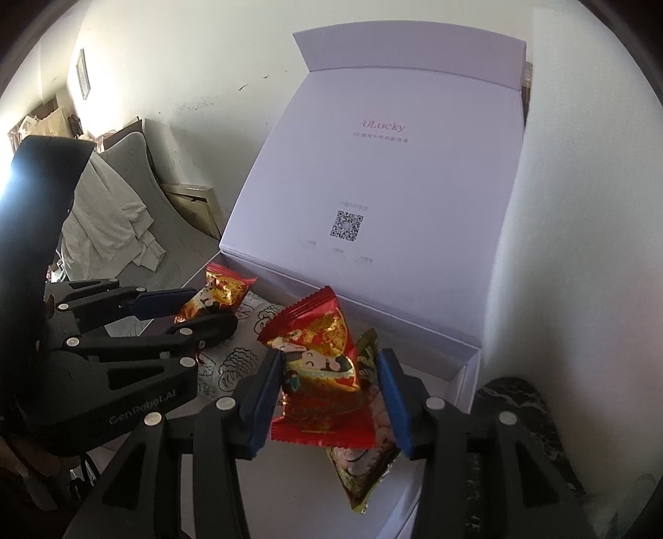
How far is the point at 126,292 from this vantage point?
0.13 metres

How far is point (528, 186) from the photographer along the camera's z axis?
0.09 metres

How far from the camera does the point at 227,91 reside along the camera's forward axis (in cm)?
39.3

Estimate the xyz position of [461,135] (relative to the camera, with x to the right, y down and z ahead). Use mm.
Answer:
(97, -111, 144)

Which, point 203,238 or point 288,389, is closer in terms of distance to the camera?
point 288,389

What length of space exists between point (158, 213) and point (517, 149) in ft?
2.90

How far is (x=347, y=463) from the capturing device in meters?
0.11

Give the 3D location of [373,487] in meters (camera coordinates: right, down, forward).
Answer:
(0.024, 0.108, 0.104)

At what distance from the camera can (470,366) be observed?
13.5cm

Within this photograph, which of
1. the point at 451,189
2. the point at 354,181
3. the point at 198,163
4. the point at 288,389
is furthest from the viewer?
the point at 198,163

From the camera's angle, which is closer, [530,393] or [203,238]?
[530,393]

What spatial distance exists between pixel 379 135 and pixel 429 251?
0.10 metres

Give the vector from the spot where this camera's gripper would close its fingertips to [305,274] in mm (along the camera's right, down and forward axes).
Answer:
(-18, -45, 48)

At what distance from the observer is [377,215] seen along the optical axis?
16.1 centimetres

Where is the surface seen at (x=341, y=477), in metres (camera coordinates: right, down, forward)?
(0.007, 0.104, 0.111)

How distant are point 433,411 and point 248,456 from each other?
0.200ft

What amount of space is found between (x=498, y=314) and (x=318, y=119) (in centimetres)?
20.9

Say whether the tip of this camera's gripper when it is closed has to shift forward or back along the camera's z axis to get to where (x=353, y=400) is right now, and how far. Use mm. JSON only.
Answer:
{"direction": "back", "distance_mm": 20}

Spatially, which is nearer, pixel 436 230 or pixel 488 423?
pixel 488 423

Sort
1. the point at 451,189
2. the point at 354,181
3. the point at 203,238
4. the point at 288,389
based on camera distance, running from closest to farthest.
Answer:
the point at 288,389, the point at 451,189, the point at 354,181, the point at 203,238

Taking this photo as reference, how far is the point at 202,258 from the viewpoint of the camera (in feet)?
2.38

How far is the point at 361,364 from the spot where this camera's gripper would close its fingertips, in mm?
19

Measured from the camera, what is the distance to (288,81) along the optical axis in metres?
0.33

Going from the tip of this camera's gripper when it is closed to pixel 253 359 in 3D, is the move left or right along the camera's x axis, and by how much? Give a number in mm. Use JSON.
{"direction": "left", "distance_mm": 55}

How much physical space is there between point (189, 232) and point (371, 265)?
0.79 m

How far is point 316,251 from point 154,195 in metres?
0.78

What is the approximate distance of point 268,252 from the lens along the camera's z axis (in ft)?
0.63
